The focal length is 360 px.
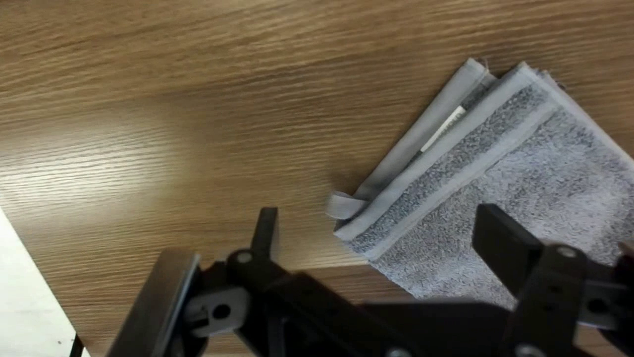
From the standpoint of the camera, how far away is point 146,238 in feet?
1.122

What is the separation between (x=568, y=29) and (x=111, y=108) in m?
0.329

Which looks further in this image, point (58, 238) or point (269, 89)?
point (58, 238)

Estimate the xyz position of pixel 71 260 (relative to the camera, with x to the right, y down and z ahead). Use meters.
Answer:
(-0.251, 0.082, 0.369)

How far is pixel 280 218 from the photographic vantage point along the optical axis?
30.9 cm

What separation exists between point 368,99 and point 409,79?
3.1cm

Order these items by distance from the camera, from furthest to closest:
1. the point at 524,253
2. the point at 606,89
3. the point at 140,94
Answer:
the point at 140,94 → the point at 606,89 → the point at 524,253

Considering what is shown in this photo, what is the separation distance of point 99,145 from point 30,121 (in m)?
0.063

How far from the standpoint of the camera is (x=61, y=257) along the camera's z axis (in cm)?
36.9

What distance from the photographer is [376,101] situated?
257 millimetres

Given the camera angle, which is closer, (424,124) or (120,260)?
(424,124)

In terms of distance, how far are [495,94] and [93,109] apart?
0.302m

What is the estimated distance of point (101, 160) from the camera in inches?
12.24

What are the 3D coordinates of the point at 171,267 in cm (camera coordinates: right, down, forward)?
(-4.3, 2.5, 10.4)

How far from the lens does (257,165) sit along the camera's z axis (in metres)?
0.289

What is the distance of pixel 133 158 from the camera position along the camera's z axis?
30.6 centimetres

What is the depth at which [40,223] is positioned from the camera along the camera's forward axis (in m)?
0.351

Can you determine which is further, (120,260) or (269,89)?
(120,260)

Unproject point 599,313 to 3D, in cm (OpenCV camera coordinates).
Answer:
(8.8, 4.2, 11.4)

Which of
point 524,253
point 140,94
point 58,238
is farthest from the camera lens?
point 58,238

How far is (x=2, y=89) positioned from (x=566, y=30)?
0.420 metres

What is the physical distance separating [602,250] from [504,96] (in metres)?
0.148

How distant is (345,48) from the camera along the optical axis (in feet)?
0.811
